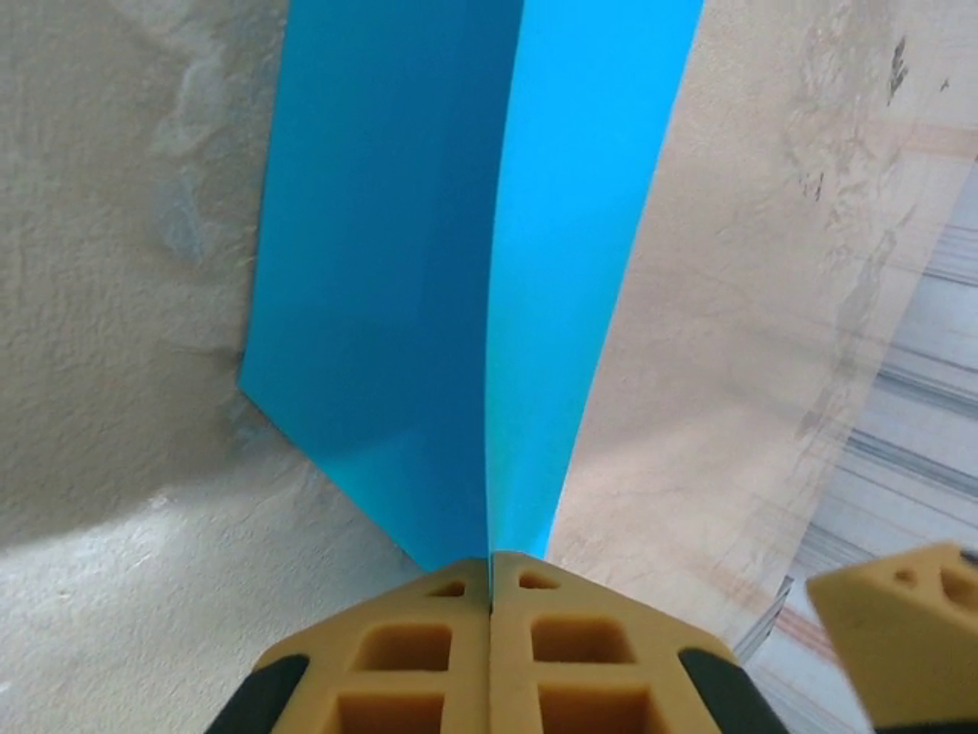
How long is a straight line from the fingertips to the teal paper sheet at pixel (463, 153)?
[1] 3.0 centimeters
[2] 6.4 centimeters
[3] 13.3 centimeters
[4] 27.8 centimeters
[2]

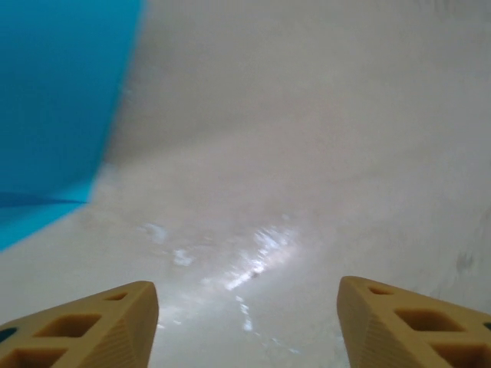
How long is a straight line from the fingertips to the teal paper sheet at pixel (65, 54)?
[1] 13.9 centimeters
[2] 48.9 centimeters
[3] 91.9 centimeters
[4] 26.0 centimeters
[1]

